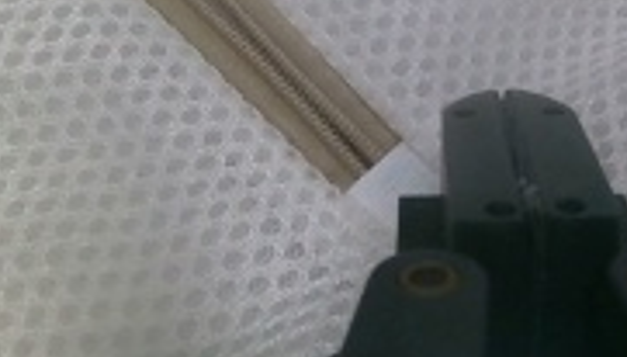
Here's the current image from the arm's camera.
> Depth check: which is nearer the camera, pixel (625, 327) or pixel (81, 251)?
Pixel (625, 327)
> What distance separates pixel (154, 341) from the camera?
3.6 inches
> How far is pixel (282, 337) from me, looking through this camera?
3.5 inches
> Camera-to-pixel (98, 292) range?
3.7 inches
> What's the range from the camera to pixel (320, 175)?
3.8 inches
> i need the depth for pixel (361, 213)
3.7 inches
